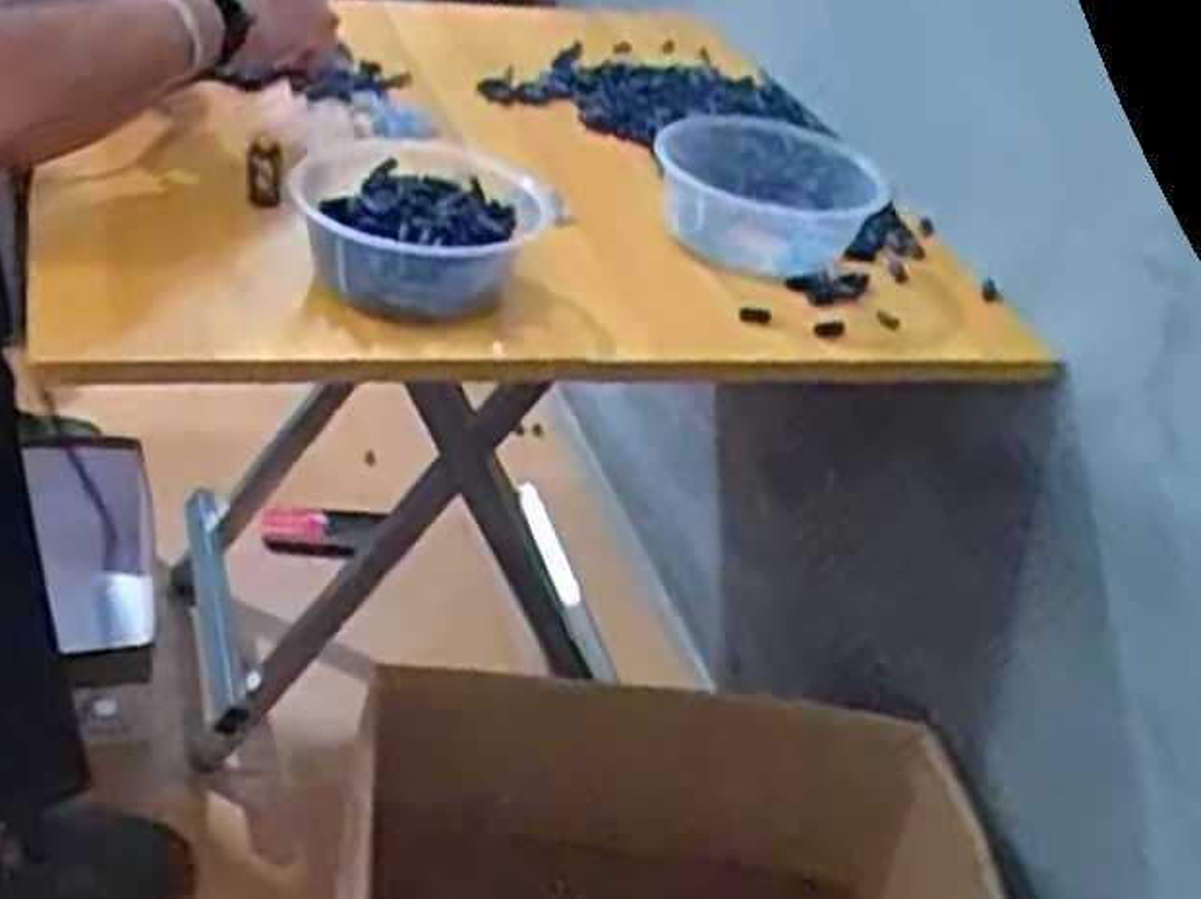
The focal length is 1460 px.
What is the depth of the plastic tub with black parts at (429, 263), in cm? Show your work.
Endpoints: (289, 192), (559, 212)
True size ≈ 16.1 cm
Size in pixels = sqrt((559 - 289)^2 + (212 - 192)^2) = 271 px
Distance from the camera = focal length * true size / size in pixels = 1460 * 16.1 / 271 = 86.7 cm
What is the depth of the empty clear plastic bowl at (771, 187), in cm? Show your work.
Endpoints: (653, 153), (891, 197)
True size ≈ 16.1 cm
Size in pixels = sqrt((891 - 653)^2 + (197 - 153)^2) = 242 px
Distance from the camera = focal length * true size / size in pixels = 1460 * 16.1 / 242 = 97.1 cm
